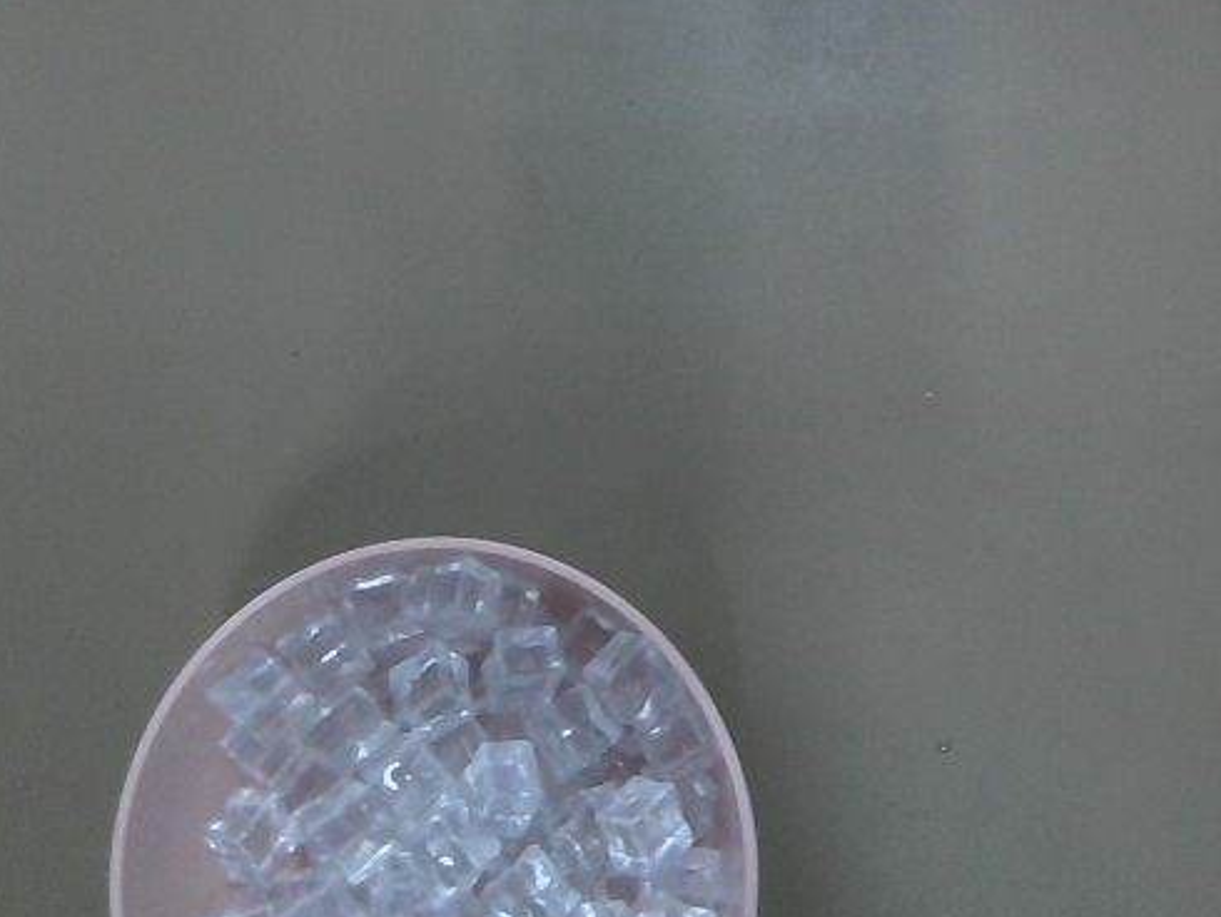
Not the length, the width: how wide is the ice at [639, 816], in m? A gripper closing on the ice at [639, 816] needs an opening of about 0.028m.
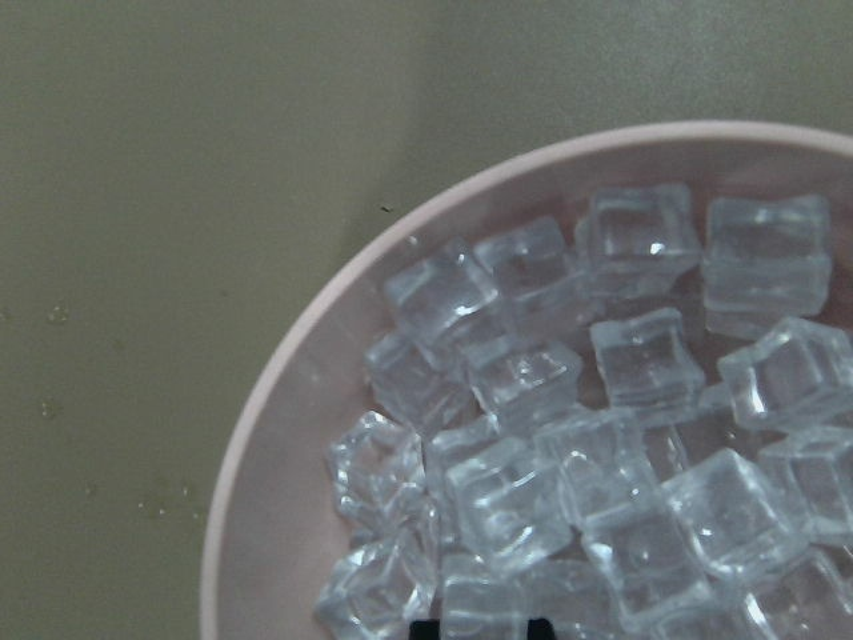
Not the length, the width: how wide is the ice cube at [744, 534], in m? A gripper closing on the ice cube at [744, 534] needs an opening of about 0.024m.
